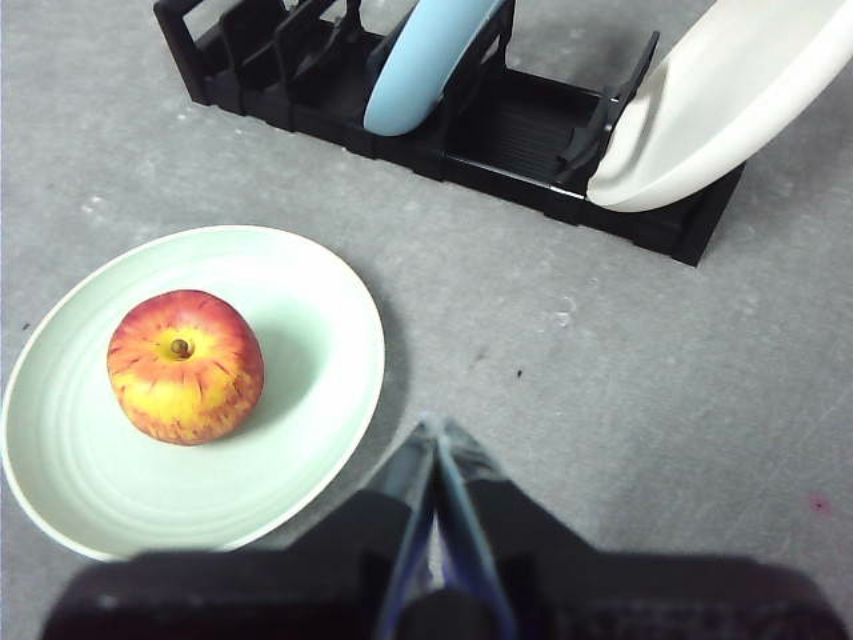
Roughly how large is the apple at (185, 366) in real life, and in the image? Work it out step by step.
True size ~ 7.3 cm
Opposite edges: (157, 296), (214, 439)
Size in the image = sqrt((214 - 157)**2 + (439 - 296)**2) = 154 px
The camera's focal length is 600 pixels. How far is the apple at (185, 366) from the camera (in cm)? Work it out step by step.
Depth = focal length * true size / size in the image = 600 * 7.3 / 154 = 28.4 cm
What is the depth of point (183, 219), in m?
0.41
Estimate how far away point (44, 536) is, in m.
0.30
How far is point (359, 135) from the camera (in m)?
0.43
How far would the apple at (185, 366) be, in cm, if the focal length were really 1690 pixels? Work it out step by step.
Depth = focal length * true size / size in the image = 1690 * 7.3 / 154 = 80.1 cm
